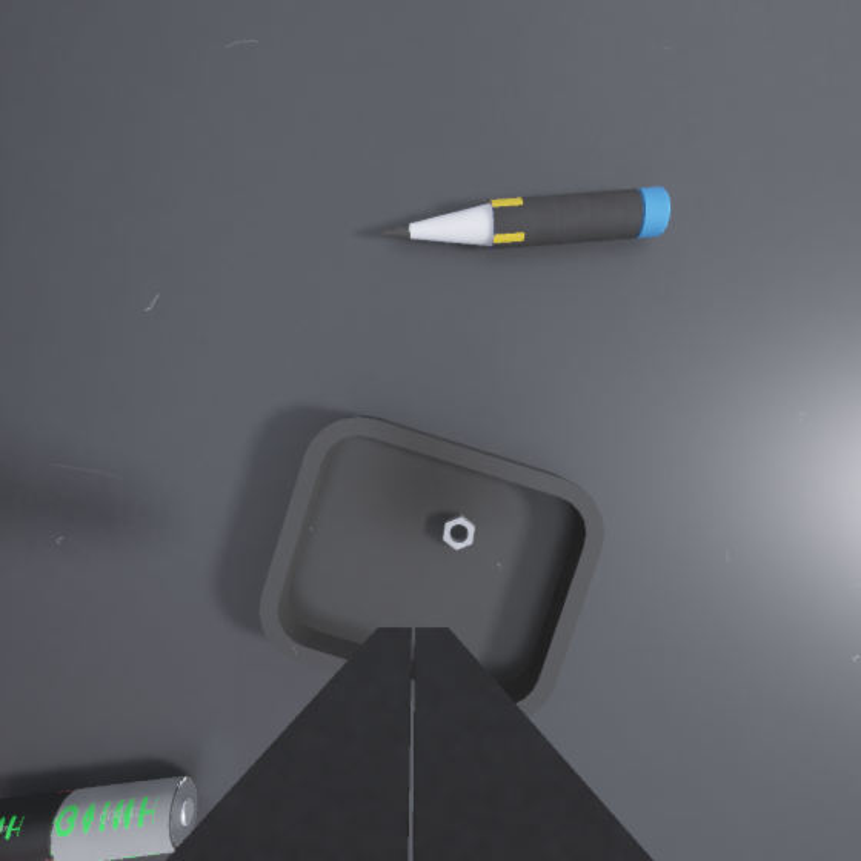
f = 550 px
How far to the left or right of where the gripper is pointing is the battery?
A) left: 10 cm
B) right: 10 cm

A)

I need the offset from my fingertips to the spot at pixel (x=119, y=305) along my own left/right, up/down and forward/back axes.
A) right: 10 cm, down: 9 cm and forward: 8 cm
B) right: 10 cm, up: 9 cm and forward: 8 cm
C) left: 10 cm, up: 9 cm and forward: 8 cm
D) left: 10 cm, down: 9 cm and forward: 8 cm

C)

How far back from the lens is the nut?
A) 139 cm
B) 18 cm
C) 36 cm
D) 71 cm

B)

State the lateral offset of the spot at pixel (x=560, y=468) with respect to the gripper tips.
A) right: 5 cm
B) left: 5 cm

A)

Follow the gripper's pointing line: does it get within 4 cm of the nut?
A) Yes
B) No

A)

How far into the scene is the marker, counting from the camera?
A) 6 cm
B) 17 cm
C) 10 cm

B)

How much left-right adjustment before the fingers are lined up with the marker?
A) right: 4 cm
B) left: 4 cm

A)

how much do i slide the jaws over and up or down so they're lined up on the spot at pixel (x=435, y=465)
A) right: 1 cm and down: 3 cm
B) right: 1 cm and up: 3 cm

B)

